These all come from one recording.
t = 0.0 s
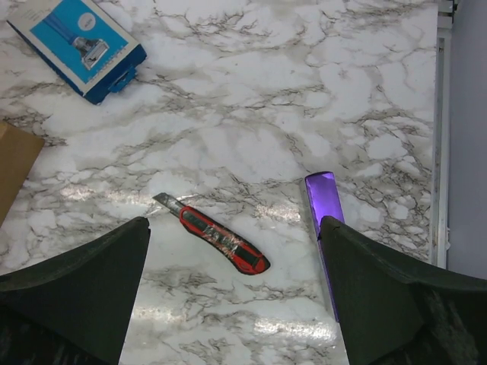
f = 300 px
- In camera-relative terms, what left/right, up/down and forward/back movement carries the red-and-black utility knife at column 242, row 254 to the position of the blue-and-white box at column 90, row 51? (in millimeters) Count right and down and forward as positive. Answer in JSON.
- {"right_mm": -234, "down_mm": -301, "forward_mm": 42}
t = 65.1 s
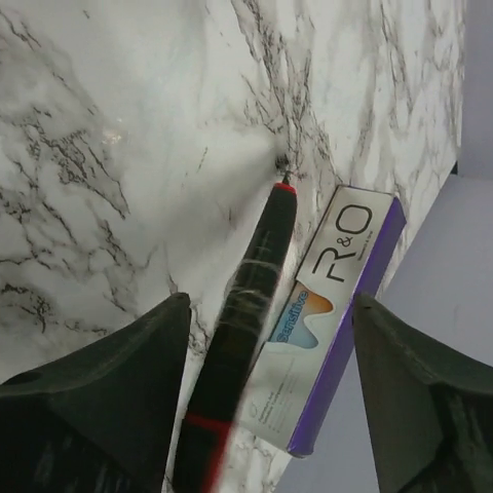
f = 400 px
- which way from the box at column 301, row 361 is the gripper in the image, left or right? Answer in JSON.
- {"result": "left"}
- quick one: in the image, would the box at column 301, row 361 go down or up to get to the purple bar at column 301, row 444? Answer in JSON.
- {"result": "down"}
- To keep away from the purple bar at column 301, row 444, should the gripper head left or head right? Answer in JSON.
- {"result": "left"}
